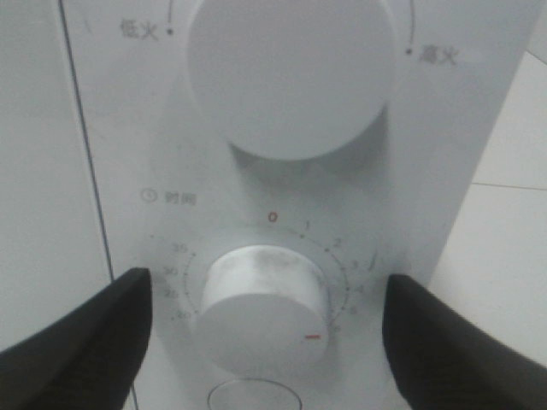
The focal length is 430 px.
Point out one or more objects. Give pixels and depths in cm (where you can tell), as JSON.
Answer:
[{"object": "ctrl panel", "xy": [112, 112], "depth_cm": 9.5}, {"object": "round button", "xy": [252, 400]}]

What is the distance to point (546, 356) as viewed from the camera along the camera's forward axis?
0.787 ft

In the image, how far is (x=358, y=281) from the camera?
121 mm

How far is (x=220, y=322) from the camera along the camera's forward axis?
0.362 ft

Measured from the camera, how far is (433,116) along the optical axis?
0.093 m

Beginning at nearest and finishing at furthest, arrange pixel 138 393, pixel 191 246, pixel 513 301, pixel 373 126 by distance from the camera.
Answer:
1. pixel 373 126
2. pixel 191 246
3. pixel 138 393
4. pixel 513 301

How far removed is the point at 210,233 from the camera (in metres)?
0.113

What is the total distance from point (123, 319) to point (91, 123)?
4.4 centimetres

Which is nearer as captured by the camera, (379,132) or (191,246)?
(379,132)

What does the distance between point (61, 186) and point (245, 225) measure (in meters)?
0.047

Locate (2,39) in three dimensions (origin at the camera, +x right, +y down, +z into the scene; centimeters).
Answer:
(-5.5, -3.1, 8.7)

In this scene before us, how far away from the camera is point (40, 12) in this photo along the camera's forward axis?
3.33 inches

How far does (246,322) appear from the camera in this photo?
110 millimetres

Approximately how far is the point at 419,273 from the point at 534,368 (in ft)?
0.145

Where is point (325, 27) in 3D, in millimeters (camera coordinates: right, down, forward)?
(8, -26, 70)

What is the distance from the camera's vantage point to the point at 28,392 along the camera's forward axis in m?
0.060

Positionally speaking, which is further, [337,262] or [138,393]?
[138,393]

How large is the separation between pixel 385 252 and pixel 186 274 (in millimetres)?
56
